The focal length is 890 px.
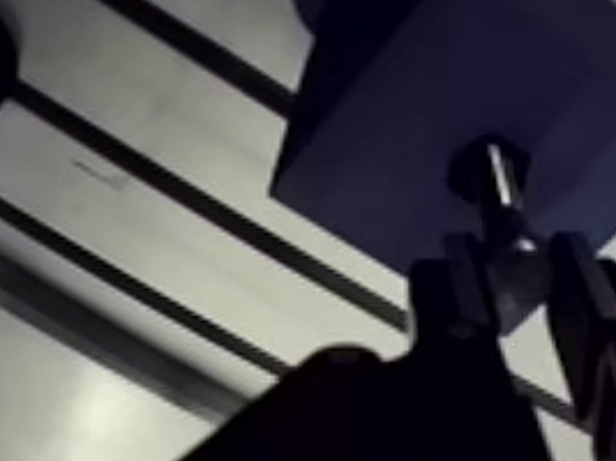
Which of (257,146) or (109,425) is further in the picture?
(109,425)

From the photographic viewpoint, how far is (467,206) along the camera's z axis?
0.21 metres

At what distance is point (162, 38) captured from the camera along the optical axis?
0.886 ft

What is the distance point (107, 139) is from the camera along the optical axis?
0.30 metres

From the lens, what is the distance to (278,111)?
0.919 feet

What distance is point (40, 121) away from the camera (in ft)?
0.96

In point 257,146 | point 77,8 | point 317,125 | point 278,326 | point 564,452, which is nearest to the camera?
point 317,125

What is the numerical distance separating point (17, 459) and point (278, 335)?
14.8cm

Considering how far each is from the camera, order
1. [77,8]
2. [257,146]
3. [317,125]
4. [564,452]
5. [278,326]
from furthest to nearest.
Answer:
[564,452], [278,326], [257,146], [77,8], [317,125]

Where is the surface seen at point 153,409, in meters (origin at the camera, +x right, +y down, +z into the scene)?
(-0.062, 0.072, 0.348)

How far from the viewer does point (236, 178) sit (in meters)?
0.29

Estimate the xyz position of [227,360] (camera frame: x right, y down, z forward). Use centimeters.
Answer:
(-3.2, 5.2, 34.8)

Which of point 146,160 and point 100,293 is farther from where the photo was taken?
point 100,293

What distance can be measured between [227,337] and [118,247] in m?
0.06

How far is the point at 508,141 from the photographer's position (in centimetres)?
19.6

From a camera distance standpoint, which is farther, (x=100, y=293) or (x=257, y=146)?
(x=100, y=293)

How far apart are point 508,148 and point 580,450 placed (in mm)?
206

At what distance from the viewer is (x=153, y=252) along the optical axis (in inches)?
12.53

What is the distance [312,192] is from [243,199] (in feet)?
0.30

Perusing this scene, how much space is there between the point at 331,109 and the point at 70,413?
0.22m

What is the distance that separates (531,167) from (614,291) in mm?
56

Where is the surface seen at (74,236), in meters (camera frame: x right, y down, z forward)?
(-0.085, 0.003, 0.318)

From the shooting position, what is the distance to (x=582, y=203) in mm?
202
